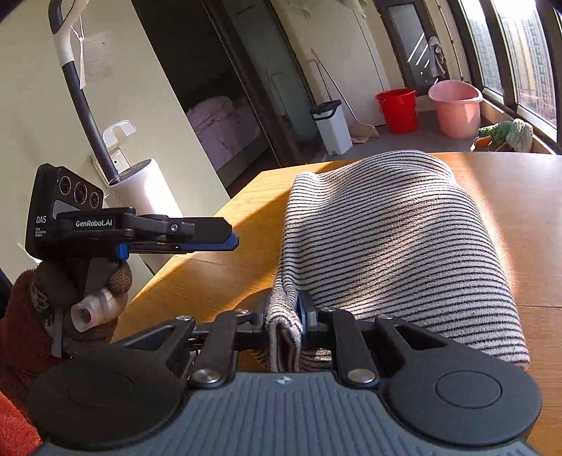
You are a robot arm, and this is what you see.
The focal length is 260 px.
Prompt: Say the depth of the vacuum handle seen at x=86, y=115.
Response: Looks like 14.1 inches.

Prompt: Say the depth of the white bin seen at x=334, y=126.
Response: Looks like 69.6 inches.

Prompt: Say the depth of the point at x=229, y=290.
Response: Looks like 11.4 inches.

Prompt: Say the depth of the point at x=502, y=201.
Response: Looks like 8.6 inches.

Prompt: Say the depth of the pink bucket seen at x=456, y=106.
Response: Looks like 50.7 inches.

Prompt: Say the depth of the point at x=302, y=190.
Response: Looks like 7.2 inches.

